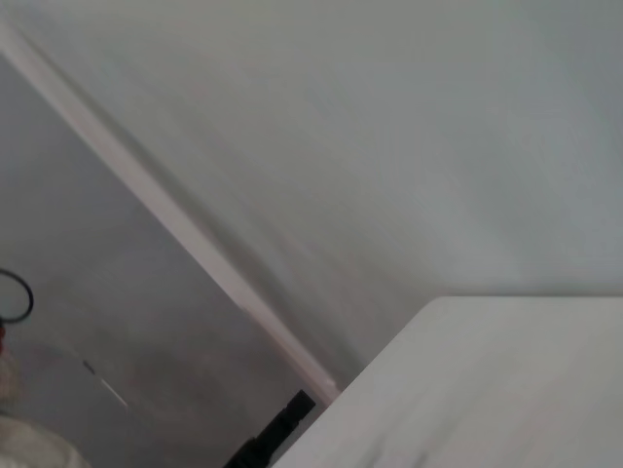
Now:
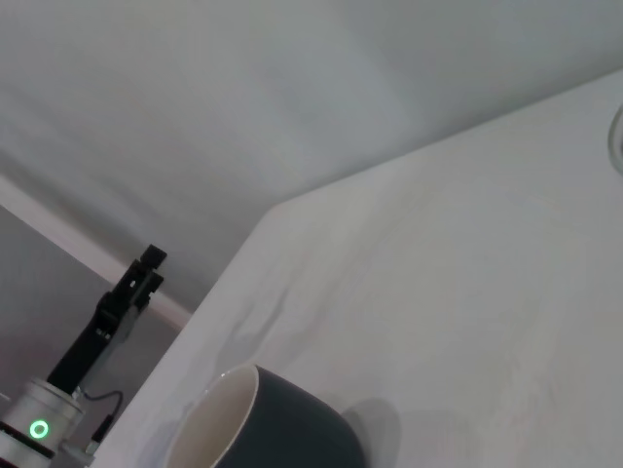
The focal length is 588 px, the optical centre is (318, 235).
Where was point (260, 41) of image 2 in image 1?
[479, 128]
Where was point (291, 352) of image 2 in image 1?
out of view
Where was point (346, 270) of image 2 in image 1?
[560, 438]
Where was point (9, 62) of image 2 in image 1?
[195, 102]
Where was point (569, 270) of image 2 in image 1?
out of view
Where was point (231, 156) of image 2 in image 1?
[406, 232]
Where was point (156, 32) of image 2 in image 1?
[356, 101]
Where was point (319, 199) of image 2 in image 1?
[509, 305]
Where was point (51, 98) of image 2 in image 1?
[229, 141]
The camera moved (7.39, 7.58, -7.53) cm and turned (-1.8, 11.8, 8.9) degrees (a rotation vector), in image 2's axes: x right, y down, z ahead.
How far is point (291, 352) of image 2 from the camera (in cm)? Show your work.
Match in image 1: out of view, so can't triangulate
Estimated depth ≈ 49.4 cm
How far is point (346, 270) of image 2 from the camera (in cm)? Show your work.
Match in image 1: (560, 438)
Lens distortion: small
With the camera's turn undone = (560, 438) rotated by (1.8, -11.8, -8.9) degrees = (451, 378)
Parallax in y = 378 - 270 = 108 px
Pixels from centre = 378 - 235 = 143 px
Depth = (focal length * move down - pixels from centre * move ahead) / parallax = (588 * 7.58 - 143 * (-7.53)) / 108 = (4457.04 - (-1076.79)) / 108 = 5533.83 / 108 = 51.2 cm
